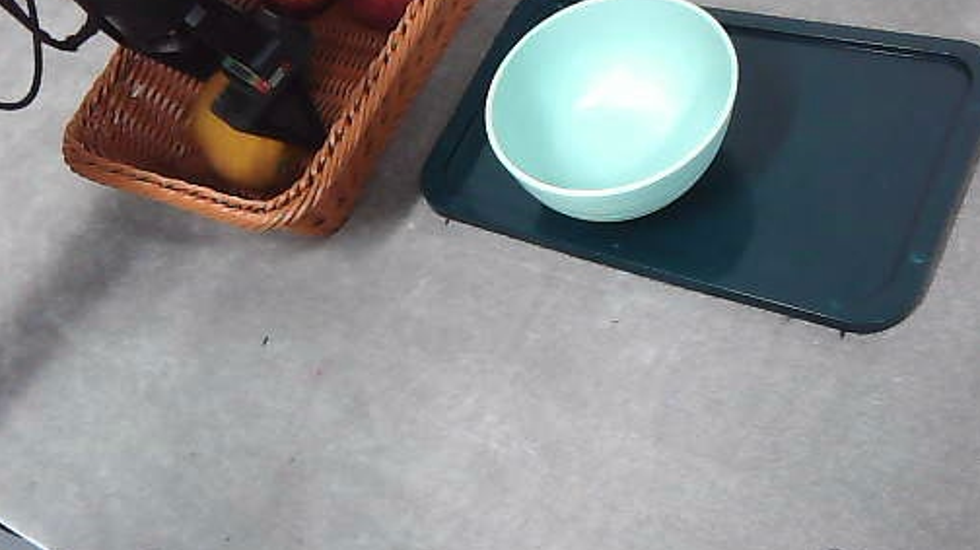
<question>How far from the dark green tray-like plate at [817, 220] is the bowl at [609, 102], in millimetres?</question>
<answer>Around 128 millimetres.</answer>
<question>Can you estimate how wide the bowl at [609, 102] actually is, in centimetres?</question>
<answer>Best guess: 12.4 centimetres.</answer>
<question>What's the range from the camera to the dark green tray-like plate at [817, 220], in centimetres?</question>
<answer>The camera is 42.0 centimetres from the dark green tray-like plate at [817, 220].</answer>
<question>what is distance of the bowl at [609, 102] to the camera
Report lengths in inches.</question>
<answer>Around 18.5 inches.</answer>
